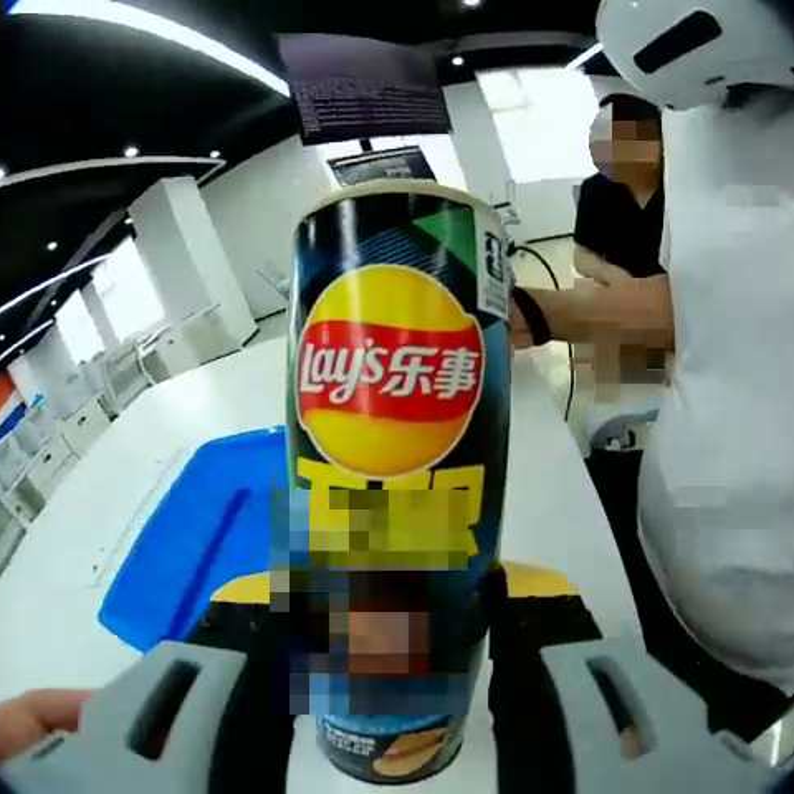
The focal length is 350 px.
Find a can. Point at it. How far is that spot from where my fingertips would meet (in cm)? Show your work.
Where the fingertips would meet: pixel (385, 537), depth: about 12.4 cm
Can: pixel (399, 356), depth: about 7.1 cm
Ahead = object depth - fingertip depth = 7.1 - 12.4 = -5.3 cm
Right of the fingertips: about 0.4 cm
Down from the fingertips: about -6.0 cm
Distance = sqrt(ahead^2 + right^2 + down^2) = sqrt((-5.3)^2 + 0.4^2 + (-6.0)^2) = 8.0 cm
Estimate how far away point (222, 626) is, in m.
0.064
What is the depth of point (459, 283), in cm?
7.2
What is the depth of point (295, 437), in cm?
8.0
